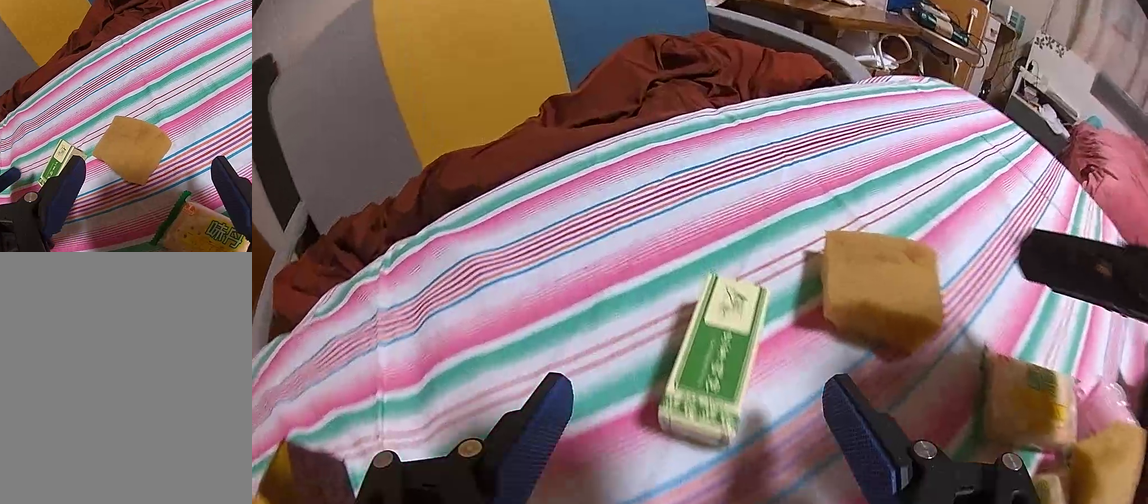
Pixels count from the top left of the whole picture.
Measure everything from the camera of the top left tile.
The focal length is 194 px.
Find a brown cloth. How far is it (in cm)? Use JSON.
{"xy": [118, 14], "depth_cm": 41.9}
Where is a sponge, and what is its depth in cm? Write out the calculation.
Pixel: (133, 149)
Opposite edges: (115, 172), (149, 122)
Apparent span = √((149 - 115)² + (172 - 122)²) = 60 px
Real span ≈ 6.1 cm
Distance from the camera = focal length × real span / apparent span = 194 × 6.1 / 60 = 19.7 cm
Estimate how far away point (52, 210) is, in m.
0.067
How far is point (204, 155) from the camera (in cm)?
17.1
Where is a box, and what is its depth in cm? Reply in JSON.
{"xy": [59, 159], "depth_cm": 21.1}
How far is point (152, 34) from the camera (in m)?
0.301
